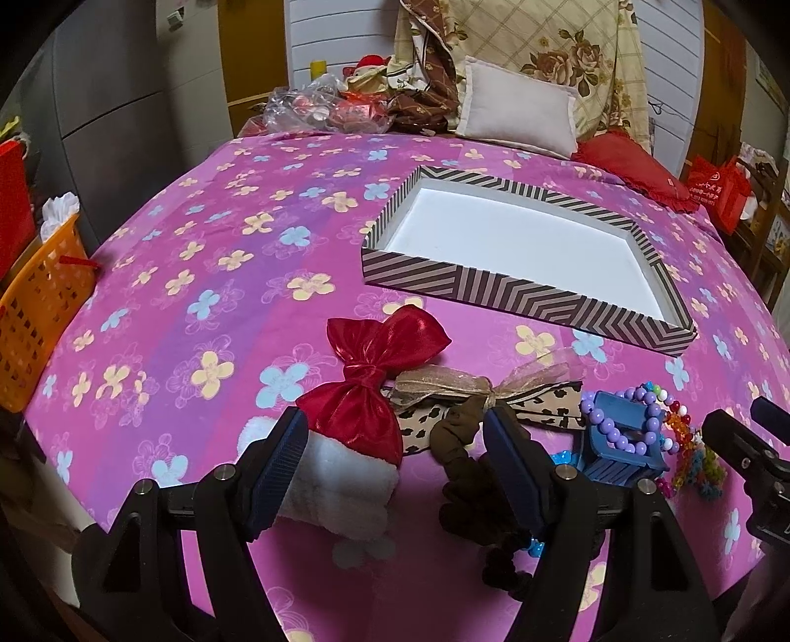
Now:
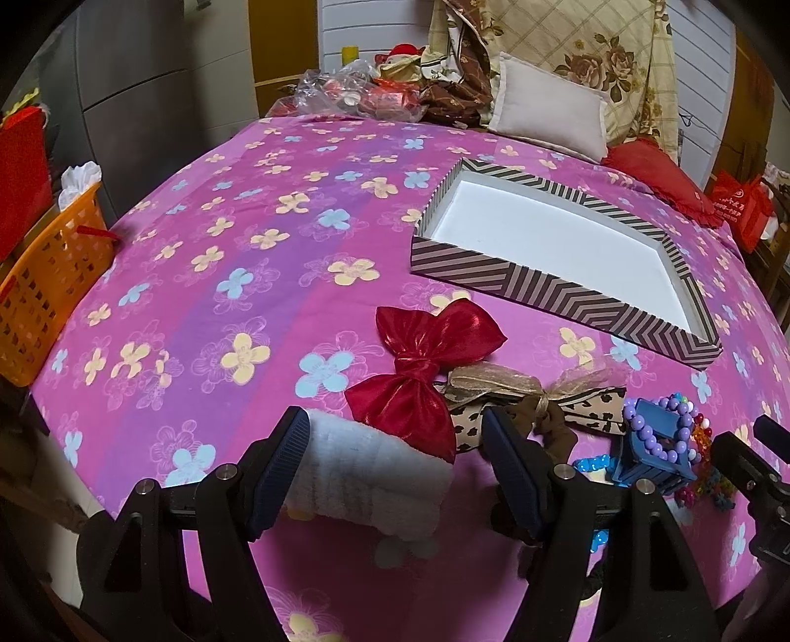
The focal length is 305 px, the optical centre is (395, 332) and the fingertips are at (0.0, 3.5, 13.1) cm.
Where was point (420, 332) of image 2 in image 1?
[368, 340]
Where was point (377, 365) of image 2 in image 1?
[331, 374]
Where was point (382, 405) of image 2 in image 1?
[331, 411]
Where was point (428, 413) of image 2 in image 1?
[374, 417]
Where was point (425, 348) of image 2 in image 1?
[372, 355]
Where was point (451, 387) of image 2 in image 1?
[396, 392]
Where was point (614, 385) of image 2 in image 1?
[569, 380]
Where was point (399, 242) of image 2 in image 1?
[355, 254]
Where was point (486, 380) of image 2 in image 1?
[430, 382]
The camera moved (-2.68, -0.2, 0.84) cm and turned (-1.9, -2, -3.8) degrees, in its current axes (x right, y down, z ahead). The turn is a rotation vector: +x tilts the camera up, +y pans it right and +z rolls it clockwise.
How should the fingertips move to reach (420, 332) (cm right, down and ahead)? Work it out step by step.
In image 1: (368, 340)
Lens distortion: small
With the camera's turn undone = (368, 340) rotated by (1.9, 2, 3.8) degrees = (379, 328)
Disparity in x = 379 − 420 = -41 px
Pixels from centre = 379 − 395 = -16 px
Depth = (focal length × move right − pixels from centre × move ahead) / disparity = (305 × (-2.68) − (-16) × 0.84) / (-41) = (-817.4 − (-13.44)) / (-41) = -803.96 / (-41) = 19.6 cm
Right of the camera = (x − centre x) × depth / focal length = (420 − 395) × 19.6 / 305 = 1.6 cm
Down from the camera = (y − centre y) × depth / focal length = (332 − 332) × 19.6 / 305 = 0.0 cm
From the fingertips = (right, down, depth) − fingertips = (1.6, 0.0, 19.6) − (0.0, 3.5, 13.1) = (1.6, -3.5, 6.5) cm
Would closing now pinch that exact spot? no
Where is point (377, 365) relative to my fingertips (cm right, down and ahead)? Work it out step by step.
In image 1: (331, 374)
Lens distortion: small
With the camera's turn undone = (331, 374) rotated by (1.9, 2, 3.8) degrees = (340, 360)
Disparity in x = 340 − 377 = -37 px
Pixels from centre = 340 − 395 = -55 px
Depth = (focal length × move right − pixels from centre × move ahead) / disparity = (305 × (-2.68) − (-55) × 0.84) / (-37) = (-817.4 − (-46.2)) / (-37) = -771.2 / (-37) = 20.8 cm
Right of the camera = (x − centre x) × depth / focal length = (377 − 395) × 20.8 / 305 = -1.2 cm
Down from the camera = (y − centre y) × depth / focal length = (365 − 332) × 20.8 / 305 = 2.3 cm
From the fingertips = (right, down, depth) − fingertips = (-1.2, 2.3, 20.8) − (0.0, 3.5, 13.1) = (-1.2, -1.2, 7.7) cm
Would closing now pinch that exact spot? no
